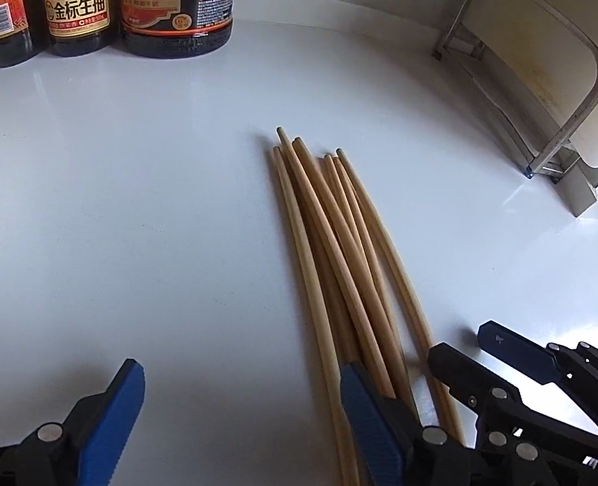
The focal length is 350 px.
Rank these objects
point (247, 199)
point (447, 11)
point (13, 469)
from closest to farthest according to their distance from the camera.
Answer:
point (13, 469), point (247, 199), point (447, 11)

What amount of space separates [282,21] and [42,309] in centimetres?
36.6

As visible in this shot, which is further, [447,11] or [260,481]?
[447,11]

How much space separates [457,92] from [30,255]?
1.455 feet

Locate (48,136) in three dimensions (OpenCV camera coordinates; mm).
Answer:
(-161, -76, 177)

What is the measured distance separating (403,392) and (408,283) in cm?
6.1

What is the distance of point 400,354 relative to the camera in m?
0.157

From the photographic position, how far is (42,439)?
5.7 cm

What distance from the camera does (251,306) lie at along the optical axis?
15.7cm

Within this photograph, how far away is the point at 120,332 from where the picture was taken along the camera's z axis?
133 millimetres

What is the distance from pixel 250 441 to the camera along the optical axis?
0.412ft

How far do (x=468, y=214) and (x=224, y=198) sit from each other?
0.587 feet

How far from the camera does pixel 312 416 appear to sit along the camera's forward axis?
0.138 metres

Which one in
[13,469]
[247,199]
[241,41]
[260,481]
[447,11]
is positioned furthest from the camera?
[447,11]

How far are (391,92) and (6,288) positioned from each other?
337 millimetres

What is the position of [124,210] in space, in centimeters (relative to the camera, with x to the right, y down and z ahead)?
(-9.0, -1.8, 16.5)

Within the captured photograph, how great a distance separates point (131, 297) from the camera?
143 millimetres

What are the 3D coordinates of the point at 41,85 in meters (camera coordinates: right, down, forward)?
(-0.201, -0.137, 0.203)

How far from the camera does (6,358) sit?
108 mm

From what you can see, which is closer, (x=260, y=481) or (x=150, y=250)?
(x=260, y=481)

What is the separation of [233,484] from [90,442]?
0.248 feet

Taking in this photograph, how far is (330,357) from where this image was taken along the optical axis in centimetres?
15.1

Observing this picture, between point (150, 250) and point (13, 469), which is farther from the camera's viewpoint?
point (150, 250)
